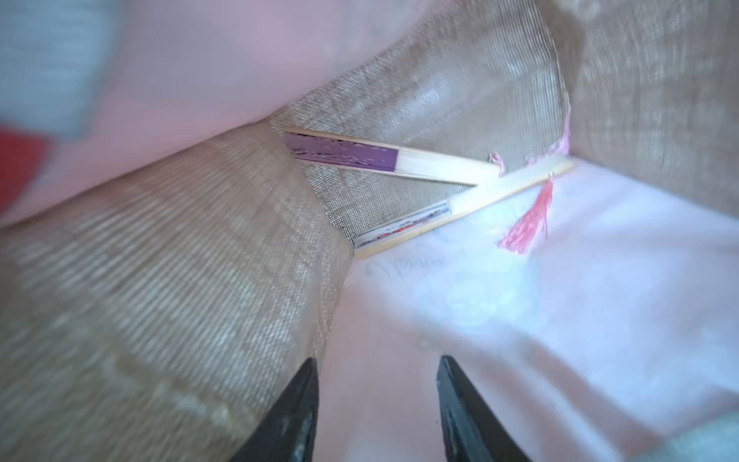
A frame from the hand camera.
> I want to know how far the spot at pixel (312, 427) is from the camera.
around 8.7cm
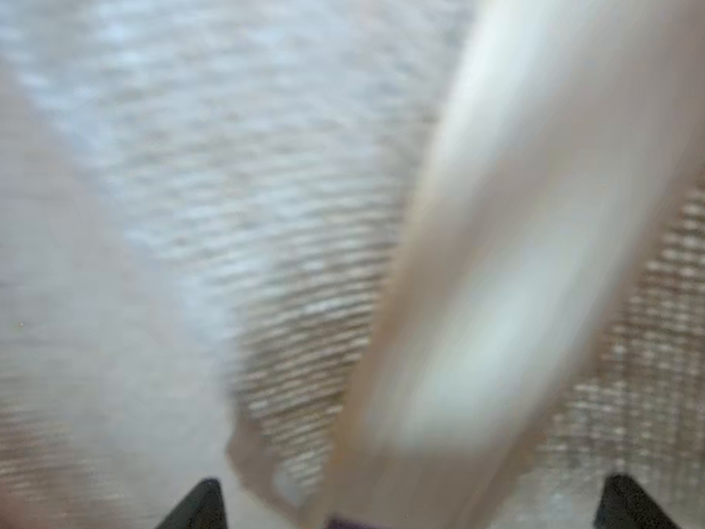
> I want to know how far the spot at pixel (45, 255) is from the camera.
around 9.1cm
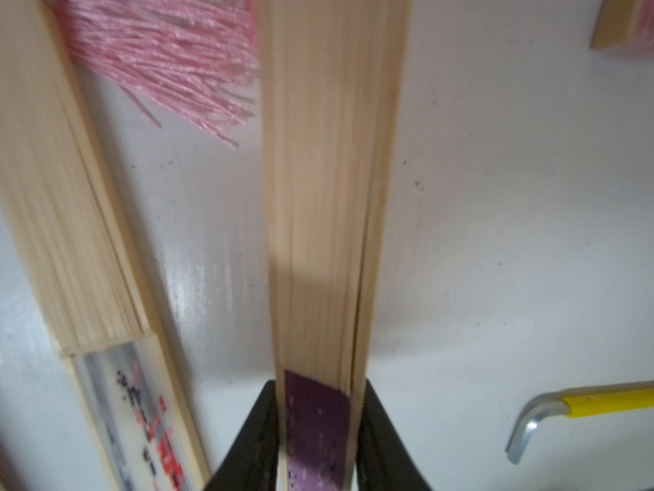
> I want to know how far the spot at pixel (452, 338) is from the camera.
around 13.5cm
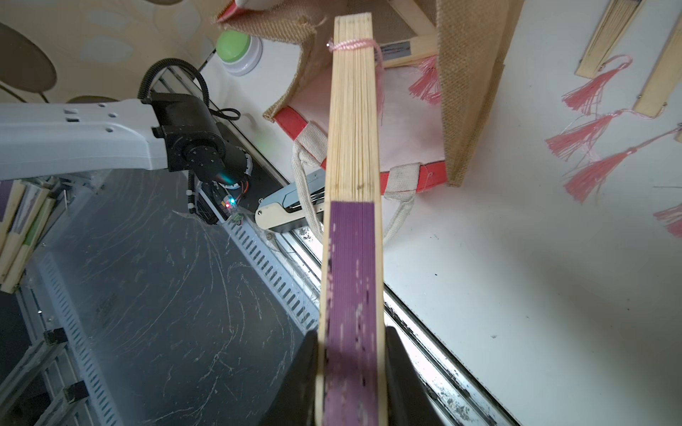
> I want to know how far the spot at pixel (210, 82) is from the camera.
around 49.1cm
